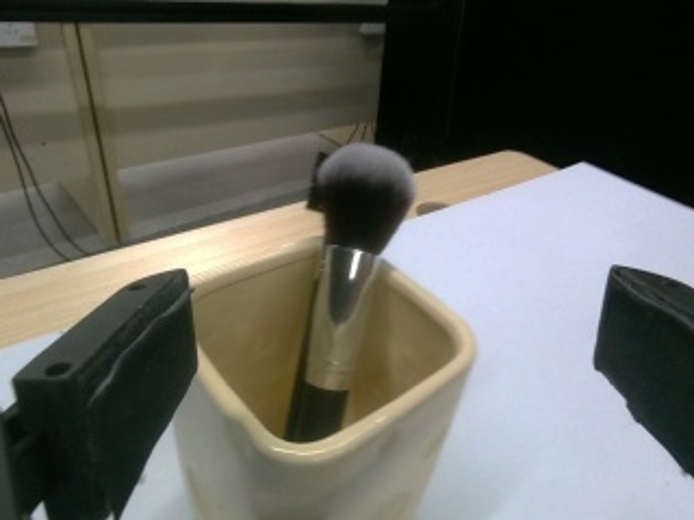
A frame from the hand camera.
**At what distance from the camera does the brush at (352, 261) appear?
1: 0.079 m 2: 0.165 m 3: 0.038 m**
2

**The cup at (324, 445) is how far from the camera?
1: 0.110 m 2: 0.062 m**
1

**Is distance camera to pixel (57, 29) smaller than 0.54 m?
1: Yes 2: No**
2

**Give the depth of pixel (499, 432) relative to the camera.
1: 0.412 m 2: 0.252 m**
2

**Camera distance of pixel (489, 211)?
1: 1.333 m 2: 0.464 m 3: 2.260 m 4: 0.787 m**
2

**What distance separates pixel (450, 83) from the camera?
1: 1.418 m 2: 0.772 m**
1

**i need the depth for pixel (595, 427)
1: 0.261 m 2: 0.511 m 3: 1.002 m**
1

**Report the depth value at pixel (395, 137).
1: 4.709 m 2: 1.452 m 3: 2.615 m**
2

